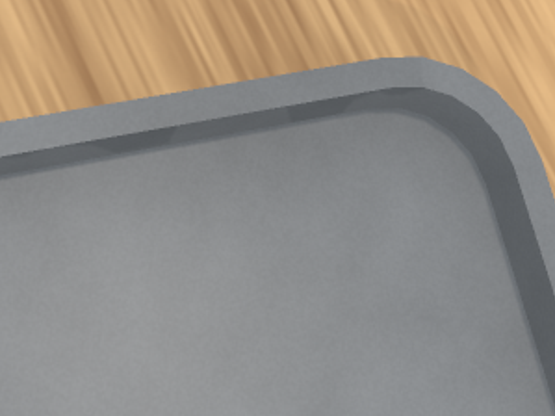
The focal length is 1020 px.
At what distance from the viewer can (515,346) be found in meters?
0.213

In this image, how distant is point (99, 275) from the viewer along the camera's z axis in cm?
19.4

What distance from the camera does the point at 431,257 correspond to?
213mm

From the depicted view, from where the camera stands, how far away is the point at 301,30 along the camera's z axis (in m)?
0.225

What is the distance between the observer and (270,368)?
198mm

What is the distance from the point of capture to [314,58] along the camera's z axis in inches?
8.81

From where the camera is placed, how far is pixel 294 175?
0.210 m

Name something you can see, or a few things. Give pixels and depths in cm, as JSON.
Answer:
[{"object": "tray", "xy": [101, 374], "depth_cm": 19.0}]

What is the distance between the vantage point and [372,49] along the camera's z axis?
8.98 inches
